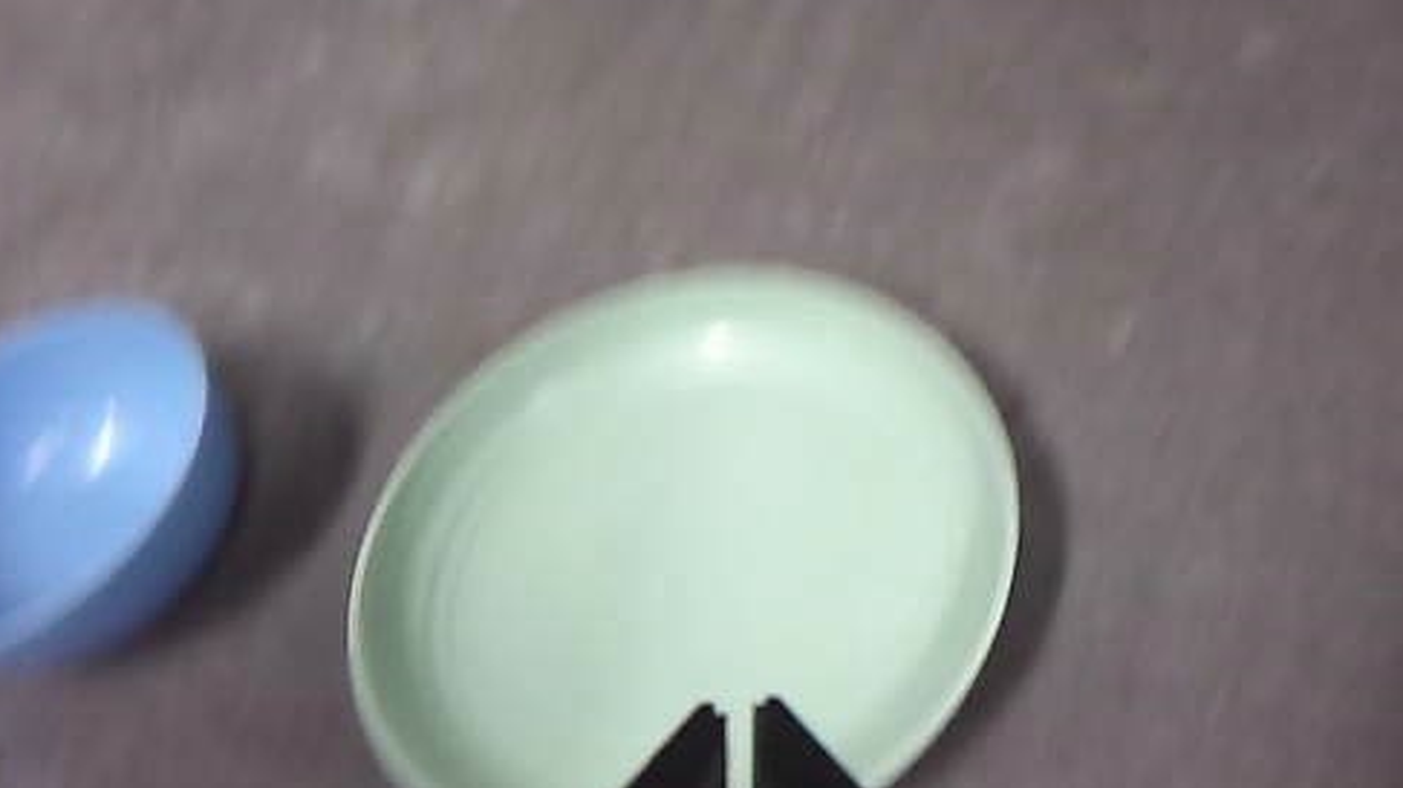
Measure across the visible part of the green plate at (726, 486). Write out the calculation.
Actual size ~ 20.1 cm
Opposite edges: (354, 577), (1015, 558)
Size in pixels = sqrt((1015 - 354)**2 + (577 - 558)**2) = 661 px
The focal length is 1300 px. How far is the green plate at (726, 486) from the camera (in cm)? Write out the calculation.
Depth = focal length * actual size / size in pixels = 1300 * 20.1 / 661 = 39.5 cm
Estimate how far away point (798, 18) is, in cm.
54.8
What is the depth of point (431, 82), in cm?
58.9
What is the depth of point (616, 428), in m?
0.439
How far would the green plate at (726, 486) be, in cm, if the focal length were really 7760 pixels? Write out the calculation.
Depth = focal length * actual size / size in pixels = 7760 * 20.1 / 661 = 236.0 cm
